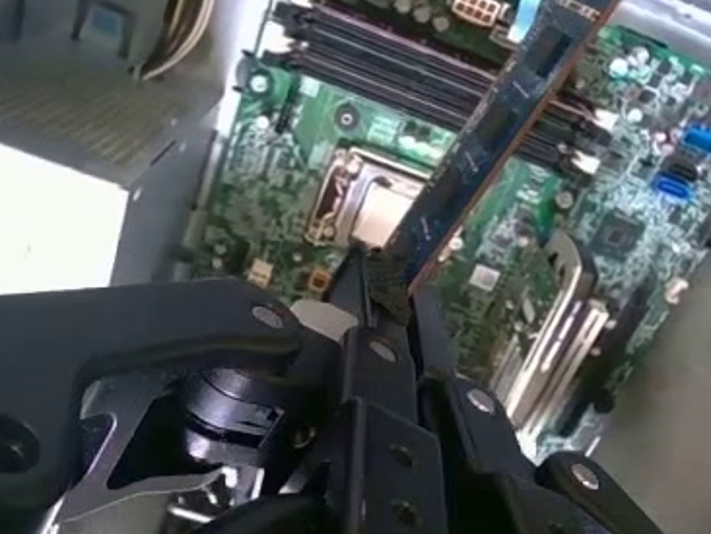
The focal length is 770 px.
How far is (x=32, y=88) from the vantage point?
0.293 metres

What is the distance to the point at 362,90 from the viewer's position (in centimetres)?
36.1

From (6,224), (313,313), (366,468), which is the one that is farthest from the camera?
(6,224)

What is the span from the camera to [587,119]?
35.2 cm

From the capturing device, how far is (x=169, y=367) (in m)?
0.095

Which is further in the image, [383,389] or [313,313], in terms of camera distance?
[313,313]

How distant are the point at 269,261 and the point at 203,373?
0.300m

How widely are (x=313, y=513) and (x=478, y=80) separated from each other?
0.300 metres

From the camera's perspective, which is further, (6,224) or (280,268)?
(280,268)

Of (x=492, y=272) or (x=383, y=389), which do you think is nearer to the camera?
(x=383, y=389)

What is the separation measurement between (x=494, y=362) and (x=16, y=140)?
23.4 centimetres

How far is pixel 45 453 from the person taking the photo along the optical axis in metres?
0.068

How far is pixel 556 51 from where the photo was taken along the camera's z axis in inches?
5.68

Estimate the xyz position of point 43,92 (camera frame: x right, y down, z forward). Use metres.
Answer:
(-0.116, -0.065, 0.293)

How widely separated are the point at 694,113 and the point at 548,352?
134 millimetres

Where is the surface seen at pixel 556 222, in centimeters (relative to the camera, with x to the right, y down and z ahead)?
(10.1, -2.2, 38.7)

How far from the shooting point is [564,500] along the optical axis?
9.6 centimetres

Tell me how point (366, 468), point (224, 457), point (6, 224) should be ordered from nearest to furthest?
point (366, 468), point (224, 457), point (6, 224)

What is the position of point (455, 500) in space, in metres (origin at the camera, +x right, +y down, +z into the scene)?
(0.014, 0.032, 0.102)

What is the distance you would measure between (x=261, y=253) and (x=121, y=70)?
110 mm

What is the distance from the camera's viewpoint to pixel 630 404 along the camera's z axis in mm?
413

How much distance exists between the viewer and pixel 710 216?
38.1cm

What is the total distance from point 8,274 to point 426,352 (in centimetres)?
17.2
